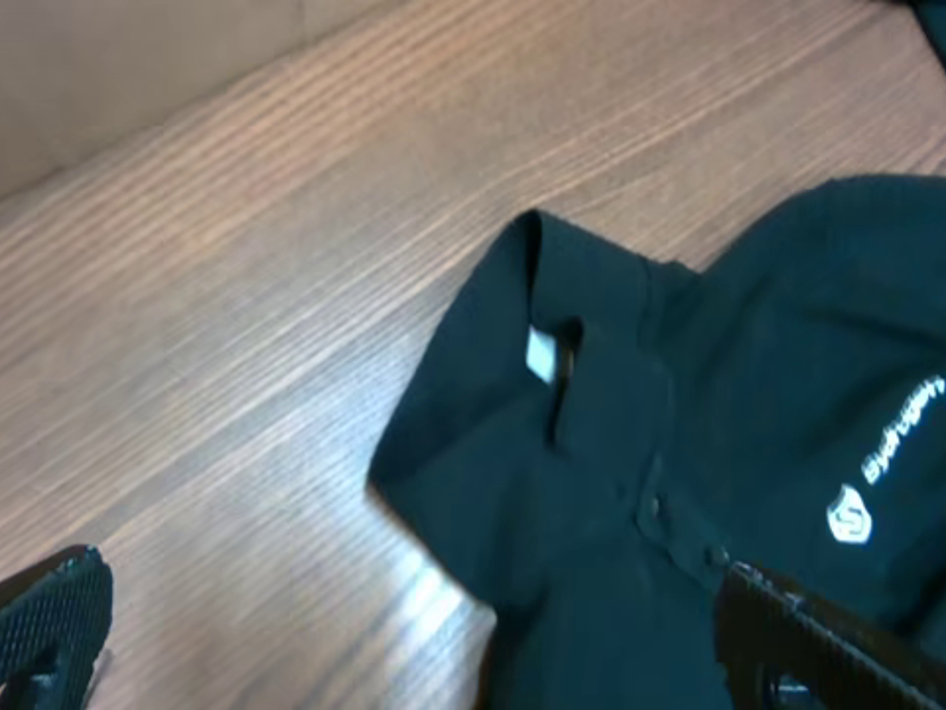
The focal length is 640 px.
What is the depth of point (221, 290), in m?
0.307
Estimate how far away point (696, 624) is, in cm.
26.6
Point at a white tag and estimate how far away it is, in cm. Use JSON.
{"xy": [540, 348], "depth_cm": 29.6}
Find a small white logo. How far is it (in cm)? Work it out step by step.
Location: (846, 511)
Edges: (850, 486), (850, 543)
Size in the image = 543 - 486 = 57 px
True size: about 2.6 cm
Distance from the camera = focal length * true size / size in the image = 640 * 2.6 / 57 = 29.2 cm
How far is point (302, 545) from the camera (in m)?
0.272
